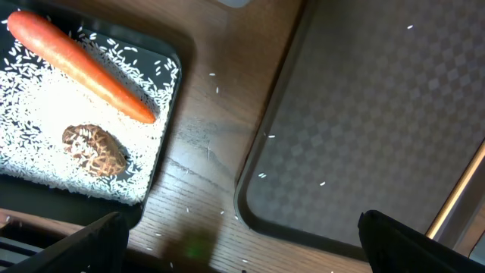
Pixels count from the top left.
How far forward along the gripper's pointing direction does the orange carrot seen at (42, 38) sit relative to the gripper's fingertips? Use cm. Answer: 15.1 cm
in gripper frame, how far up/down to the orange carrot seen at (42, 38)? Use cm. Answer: Up by 5.6 cm
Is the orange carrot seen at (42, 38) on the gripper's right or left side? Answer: Left
